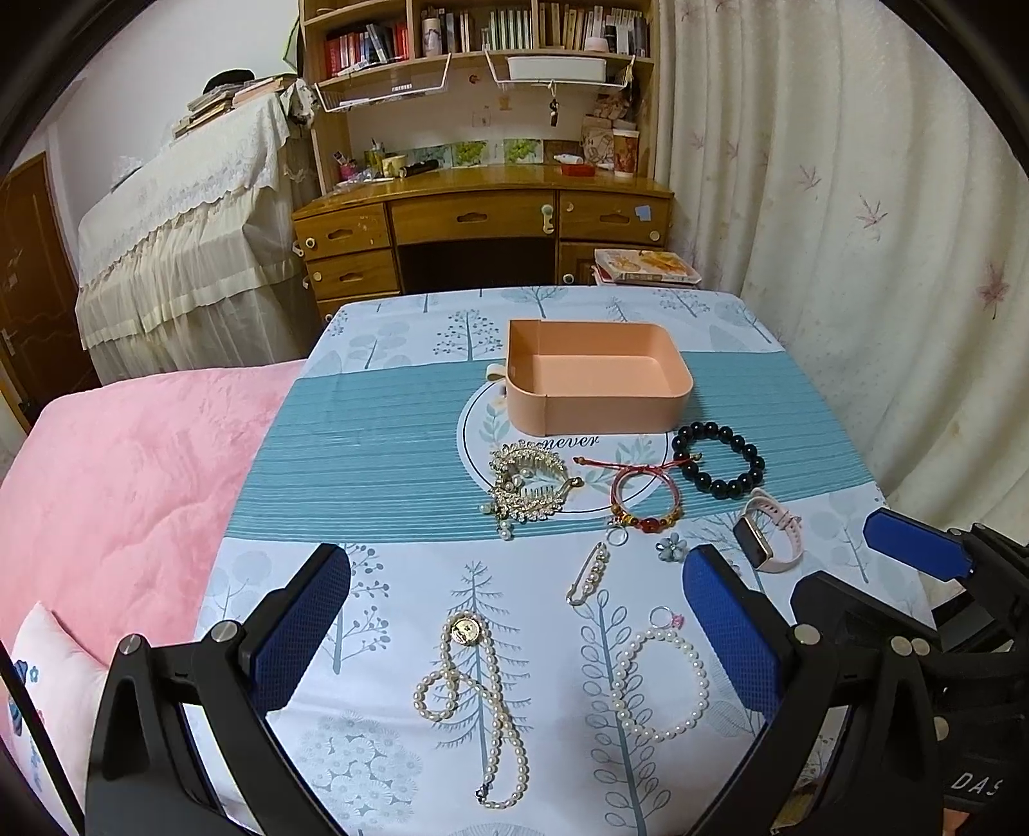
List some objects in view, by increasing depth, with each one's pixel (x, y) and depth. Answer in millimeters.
- pearl necklace: [626, 659]; 219 mm
- pearl necklace: [466, 627]; 243 mm
- pearl hair clip: [590, 575]; 264 mm
- blue flower hair clip: [672, 548]; 277 mm
- red string bracelet: [648, 525]; 285 mm
- ring: [617, 536]; 289 mm
- black bead bracelet: [737, 487]; 299 mm
- pearl hair clip: [512, 465]; 342 mm
- orange storage box: [563, 377]; 424 mm
- wooden desk: [452, 229]; 1056 mm

